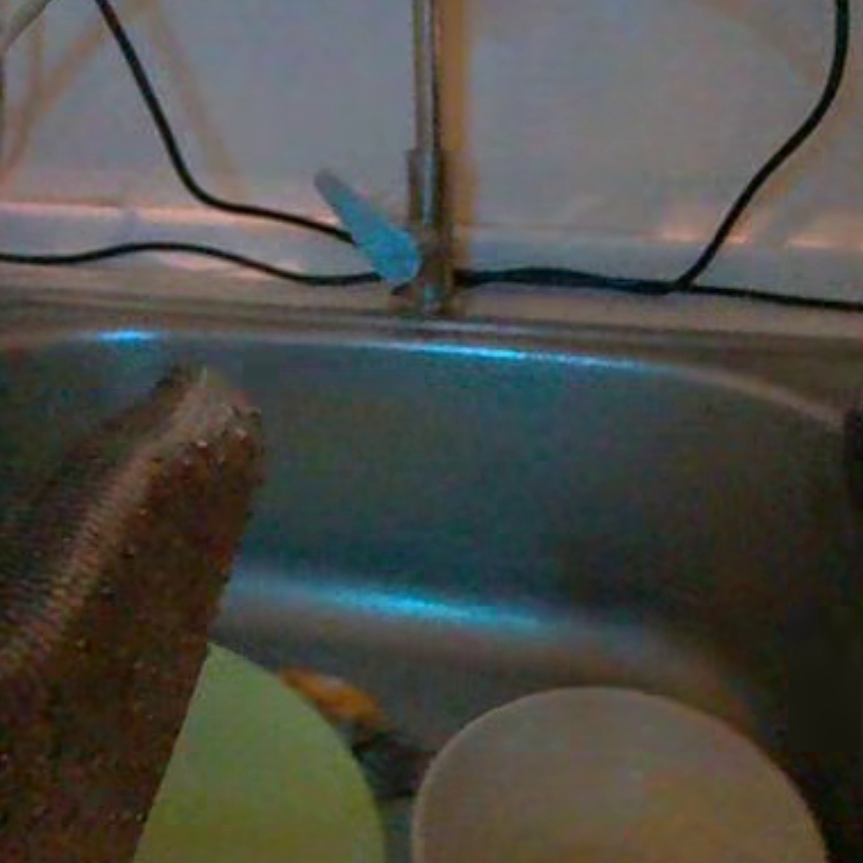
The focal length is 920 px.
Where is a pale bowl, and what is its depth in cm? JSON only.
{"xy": [618, 802], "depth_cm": 39.3}
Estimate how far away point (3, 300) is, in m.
0.51
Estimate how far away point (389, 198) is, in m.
0.54
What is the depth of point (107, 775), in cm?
6.2
